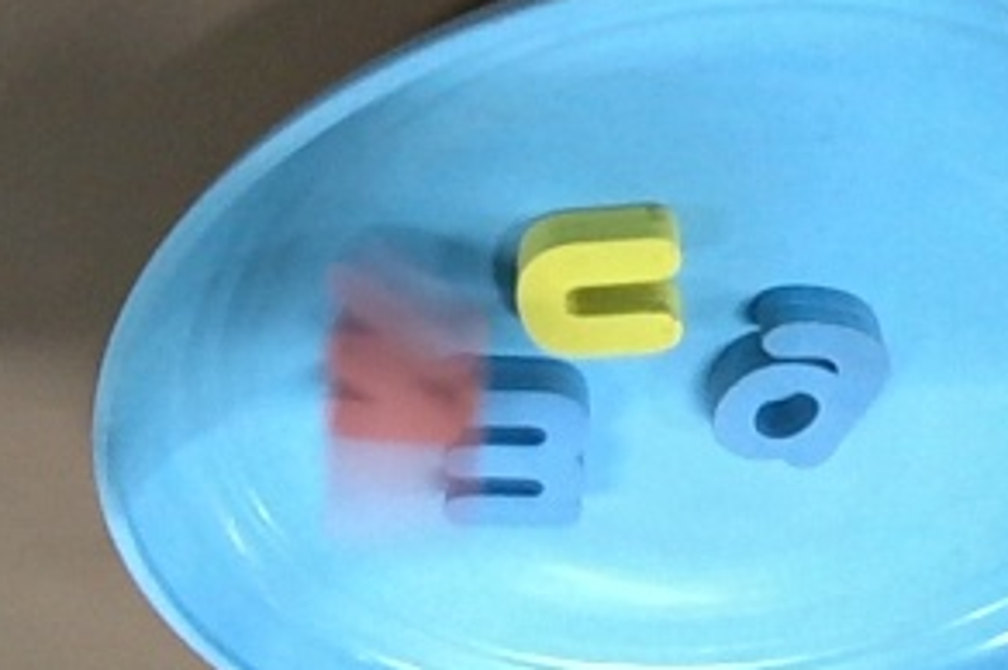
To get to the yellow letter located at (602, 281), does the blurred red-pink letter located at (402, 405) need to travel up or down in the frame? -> up
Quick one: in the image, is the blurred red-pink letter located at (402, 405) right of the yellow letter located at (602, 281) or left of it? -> left
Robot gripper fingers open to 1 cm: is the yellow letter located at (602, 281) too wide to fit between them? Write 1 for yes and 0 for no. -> 1
